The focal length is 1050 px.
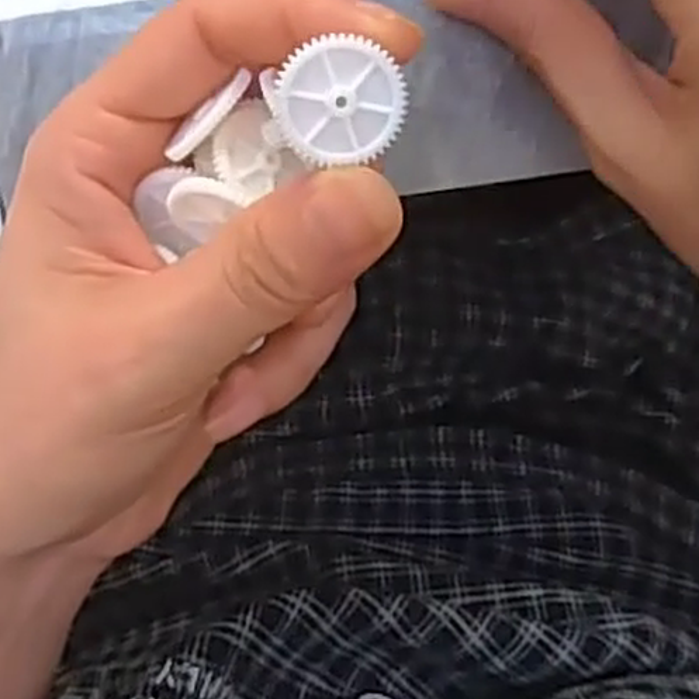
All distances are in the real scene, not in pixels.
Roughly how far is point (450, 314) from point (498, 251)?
1.49 inches

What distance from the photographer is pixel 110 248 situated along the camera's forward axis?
0.198 m

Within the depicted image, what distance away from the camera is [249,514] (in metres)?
0.343

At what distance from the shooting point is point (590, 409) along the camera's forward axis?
1.274 feet

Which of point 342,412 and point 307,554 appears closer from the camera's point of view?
point 307,554

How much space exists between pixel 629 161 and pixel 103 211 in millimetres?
107

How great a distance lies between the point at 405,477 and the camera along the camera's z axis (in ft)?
1.163

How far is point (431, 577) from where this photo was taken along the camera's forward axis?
0.313 m

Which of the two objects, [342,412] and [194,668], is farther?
[342,412]

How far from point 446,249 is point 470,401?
0.053 meters

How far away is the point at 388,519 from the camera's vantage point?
13.84 inches

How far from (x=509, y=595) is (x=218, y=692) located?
0.301 ft

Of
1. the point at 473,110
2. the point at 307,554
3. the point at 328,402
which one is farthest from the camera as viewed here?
the point at 328,402

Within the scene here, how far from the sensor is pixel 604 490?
0.365 metres

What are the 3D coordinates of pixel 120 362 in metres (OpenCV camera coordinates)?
(-0.039, 0.001, 0.184)

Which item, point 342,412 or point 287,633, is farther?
point 342,412

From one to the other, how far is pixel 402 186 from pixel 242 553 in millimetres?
136

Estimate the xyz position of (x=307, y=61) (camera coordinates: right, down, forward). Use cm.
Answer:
(-0.7, -4.7, 16.7)

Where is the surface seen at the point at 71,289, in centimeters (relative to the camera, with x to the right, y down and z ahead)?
(-5.2, -1.2, 19.6)

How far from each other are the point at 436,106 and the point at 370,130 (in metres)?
0.075

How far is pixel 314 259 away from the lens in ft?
0.575

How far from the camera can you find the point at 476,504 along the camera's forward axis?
0.352 metres

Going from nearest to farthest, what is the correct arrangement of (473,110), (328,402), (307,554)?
(473,110) < (307,554) < (328,402)
